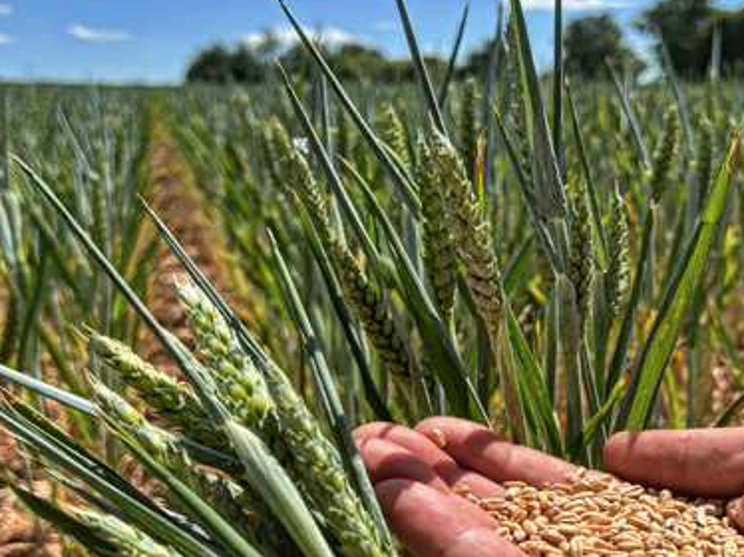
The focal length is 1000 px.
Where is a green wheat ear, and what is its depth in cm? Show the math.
Position in the image: (466, 227)
Opposite edges: (436, 134), (498, 327)
Size in pixels = √((498 − 436)² + (327 − 134)²) = 203 px
Physical size ≈ 8.0 cm
Distance from the camera = focal length × physical size ÷ size in pixels = 1000 × 8.0 ÷ 203 = 39.4 cm
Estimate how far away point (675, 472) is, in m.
0.509
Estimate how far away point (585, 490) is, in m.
0.492
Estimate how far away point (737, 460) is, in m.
0.494
